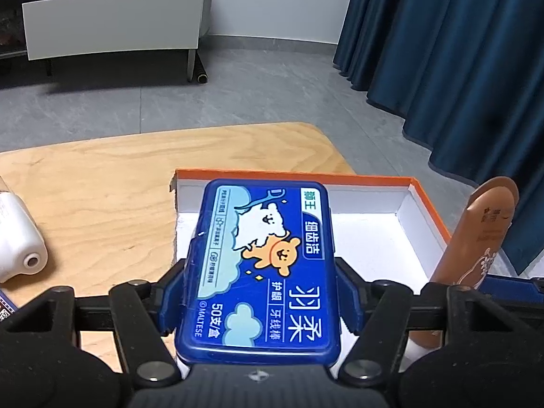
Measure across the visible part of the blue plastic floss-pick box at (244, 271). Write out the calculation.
Real span: about 5.6 cm
Endpoints: (184, 271), (334, 273)
Apparent span = sqrt((334 - 184)^2 + (273 - 271)^2) = 150 px
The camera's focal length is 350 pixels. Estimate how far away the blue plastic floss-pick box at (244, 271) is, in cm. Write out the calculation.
Depth = focal length * real span / apparent span = 350 * 5.6 / 150 = 13.1 cm
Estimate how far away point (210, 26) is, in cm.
154.8
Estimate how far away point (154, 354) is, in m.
0.066
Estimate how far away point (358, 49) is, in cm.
147.6
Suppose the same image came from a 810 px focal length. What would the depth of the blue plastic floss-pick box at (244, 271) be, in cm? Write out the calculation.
Depth = focal length * real span / apparent span = 810 * 5.6 / 150 = 30.2 cm
